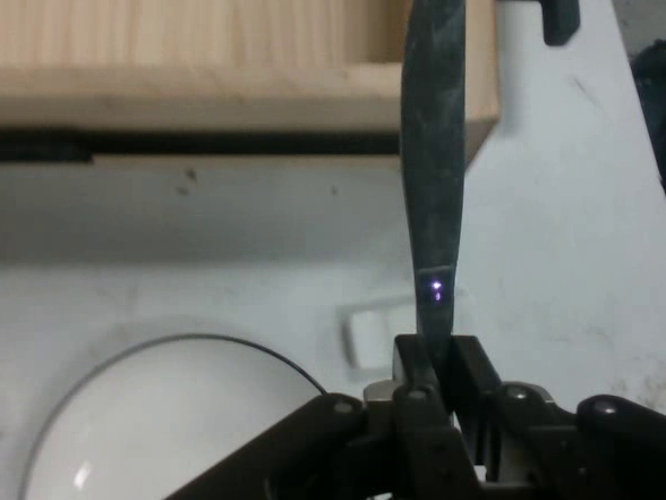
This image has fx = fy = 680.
Q: Is the knife at <436, 183> less than 11cm from the camera?
A: no
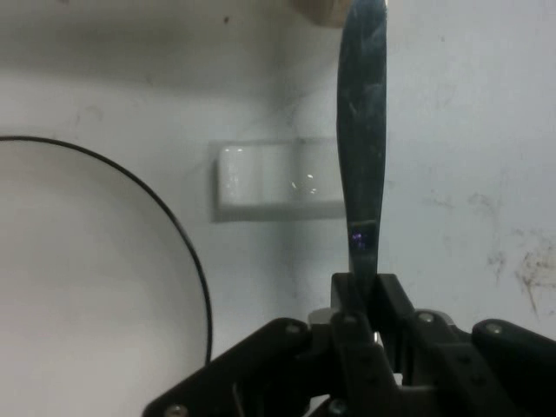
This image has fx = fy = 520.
Q: Is the knife at <361, 148> less than 8cm from the camera?
A: no
